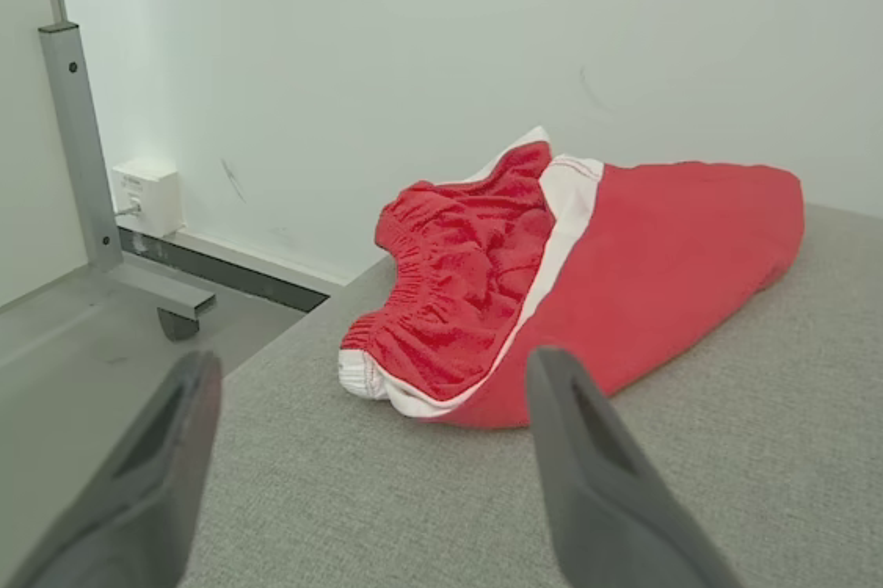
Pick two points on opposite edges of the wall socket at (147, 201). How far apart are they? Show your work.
Real size ≈ 10.9 cm
Edge pixels: (142, 158), (151, 236)
Size in the image = sqrt((151 - 142)^2 + (236 - 158)^2) = 79 px
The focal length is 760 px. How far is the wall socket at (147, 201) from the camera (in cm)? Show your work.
Depth = focal length * real size / size in the image = 760 * 10.9 / 79 = 104.9 cm
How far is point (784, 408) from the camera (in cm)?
30.9
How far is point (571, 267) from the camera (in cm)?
38.4
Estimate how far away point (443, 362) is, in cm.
31.9
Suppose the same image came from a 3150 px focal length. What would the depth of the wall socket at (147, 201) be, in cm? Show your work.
Depth = focal length * real size / size in the image = 3150 * 10.9 / 79 = 434.6 cm
